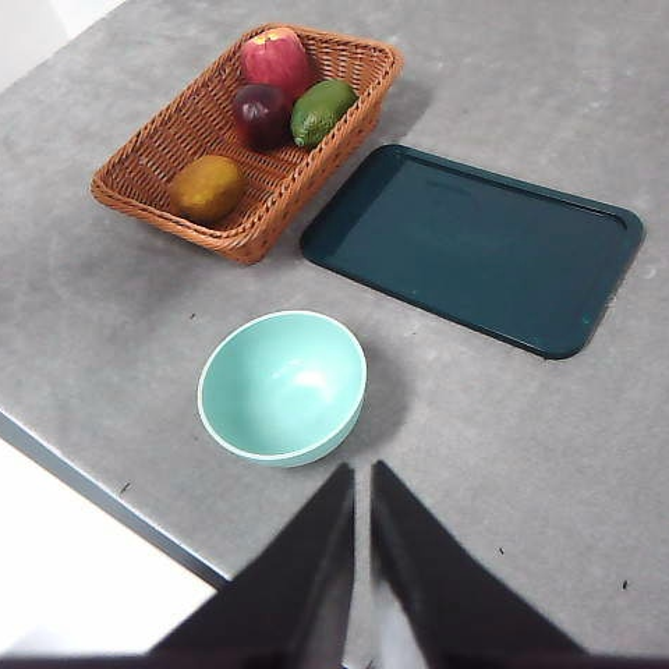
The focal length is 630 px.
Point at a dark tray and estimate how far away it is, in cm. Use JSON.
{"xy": [520, 261], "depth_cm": 53.3}
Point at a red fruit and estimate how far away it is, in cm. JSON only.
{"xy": [272, 56], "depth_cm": 63.4}
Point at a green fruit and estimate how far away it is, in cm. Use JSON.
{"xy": [328, 98], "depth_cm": 60.9}
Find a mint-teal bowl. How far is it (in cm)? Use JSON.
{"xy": [285, 379], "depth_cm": 48.7}
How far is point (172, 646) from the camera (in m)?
0.067
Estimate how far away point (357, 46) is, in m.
0.641
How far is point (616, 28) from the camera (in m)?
0.709
